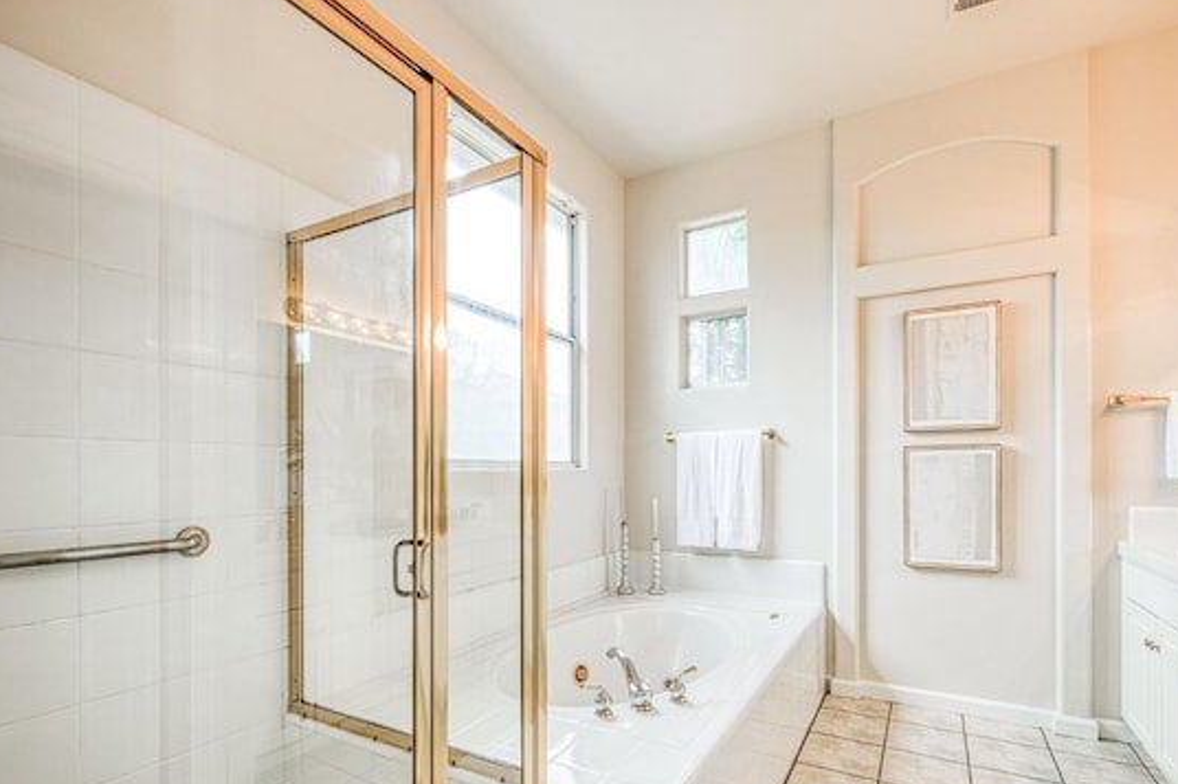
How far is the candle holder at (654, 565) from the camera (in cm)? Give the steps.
Edge pixels: (655, 536), (655, 595)
Actual span ≈ 31.9 cm
Span in the image = 595 - 536 = 59 px
Focal length ≈ 590 px
Distance from the camera = focal length * actual span / span in the image = 590 * 31.9 / 59 = 319.0 cm
